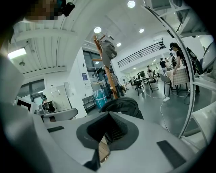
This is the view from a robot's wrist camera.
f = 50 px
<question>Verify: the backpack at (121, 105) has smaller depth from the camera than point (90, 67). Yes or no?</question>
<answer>Yes.</answer>
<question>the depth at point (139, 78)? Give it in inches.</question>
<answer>125.4 inches.</answer>
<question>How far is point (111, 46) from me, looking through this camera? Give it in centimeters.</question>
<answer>31.8 centimeters.</answer>
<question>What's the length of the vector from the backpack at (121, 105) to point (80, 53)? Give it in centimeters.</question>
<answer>404.3 centimeters.</answer>
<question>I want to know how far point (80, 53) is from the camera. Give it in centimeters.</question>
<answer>287.4 centimeters.</answer>
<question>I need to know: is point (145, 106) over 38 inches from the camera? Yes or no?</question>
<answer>Yes.</answer>
